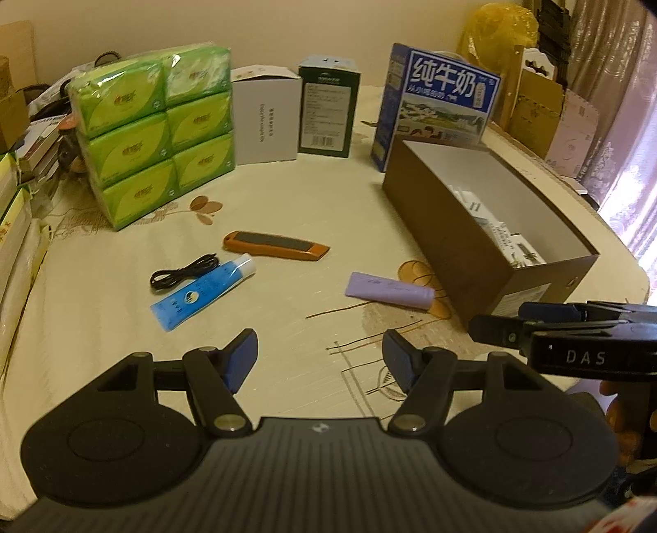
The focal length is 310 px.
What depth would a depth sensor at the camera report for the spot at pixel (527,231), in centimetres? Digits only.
48.6
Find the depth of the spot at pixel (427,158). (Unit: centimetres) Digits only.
55.1
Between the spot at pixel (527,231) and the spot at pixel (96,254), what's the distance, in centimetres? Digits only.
74.6
